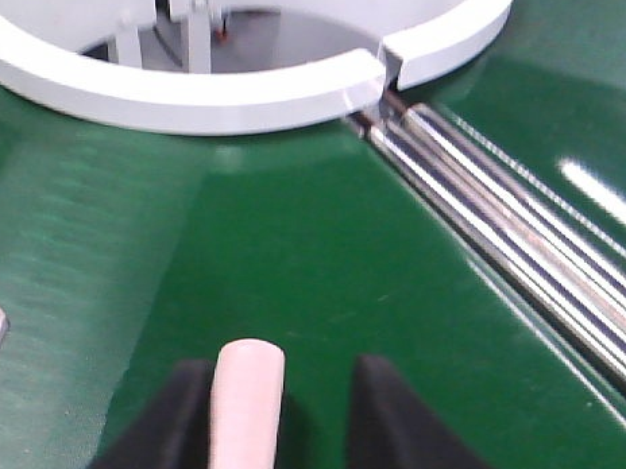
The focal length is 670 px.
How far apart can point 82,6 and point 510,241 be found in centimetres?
68.0

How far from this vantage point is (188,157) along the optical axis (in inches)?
21.87

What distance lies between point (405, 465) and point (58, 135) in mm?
542

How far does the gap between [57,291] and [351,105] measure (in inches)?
11.85

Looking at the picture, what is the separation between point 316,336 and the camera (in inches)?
17.65

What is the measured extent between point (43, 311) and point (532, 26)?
60.2cm

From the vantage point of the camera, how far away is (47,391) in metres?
0.401

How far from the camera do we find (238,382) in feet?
1.166

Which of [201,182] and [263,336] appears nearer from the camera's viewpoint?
[263,336]

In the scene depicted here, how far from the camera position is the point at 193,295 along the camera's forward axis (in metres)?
0.461

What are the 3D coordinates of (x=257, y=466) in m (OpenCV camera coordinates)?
(-0.027, 0.114, 0.325)

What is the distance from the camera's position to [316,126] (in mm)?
602

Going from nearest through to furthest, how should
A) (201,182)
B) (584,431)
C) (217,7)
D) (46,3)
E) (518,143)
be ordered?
(584,431) < (201,182) < (518,143) < (46,3) < (217,7)

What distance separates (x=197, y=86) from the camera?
56.0 centimetres

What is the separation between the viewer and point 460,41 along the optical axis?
648 millimetres

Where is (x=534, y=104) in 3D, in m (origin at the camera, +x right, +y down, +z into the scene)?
(0.212, -0.125, 0.657)

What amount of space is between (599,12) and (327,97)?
1.333 ft

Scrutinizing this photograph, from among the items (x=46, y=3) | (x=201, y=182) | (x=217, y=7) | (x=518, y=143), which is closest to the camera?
(x=201, y=182)

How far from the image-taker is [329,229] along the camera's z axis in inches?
20.34

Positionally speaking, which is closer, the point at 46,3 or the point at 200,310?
the point at 200,310

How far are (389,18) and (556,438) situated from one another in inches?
29.69

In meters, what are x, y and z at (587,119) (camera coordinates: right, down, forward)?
(0.258, -0.109, 0.649)

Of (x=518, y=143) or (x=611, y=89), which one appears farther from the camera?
(x=611, y=89)
